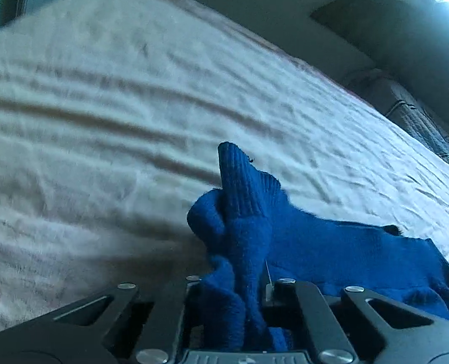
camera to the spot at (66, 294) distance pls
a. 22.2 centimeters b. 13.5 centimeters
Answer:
b
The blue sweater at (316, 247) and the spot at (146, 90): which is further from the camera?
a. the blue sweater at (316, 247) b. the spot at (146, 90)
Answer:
b
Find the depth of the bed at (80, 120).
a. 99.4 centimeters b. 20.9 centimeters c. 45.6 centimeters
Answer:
b
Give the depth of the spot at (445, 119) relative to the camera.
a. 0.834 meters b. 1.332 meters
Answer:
b
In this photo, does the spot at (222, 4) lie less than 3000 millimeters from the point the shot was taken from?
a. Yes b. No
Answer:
a
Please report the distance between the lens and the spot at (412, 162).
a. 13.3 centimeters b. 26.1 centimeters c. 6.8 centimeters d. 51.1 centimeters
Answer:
d
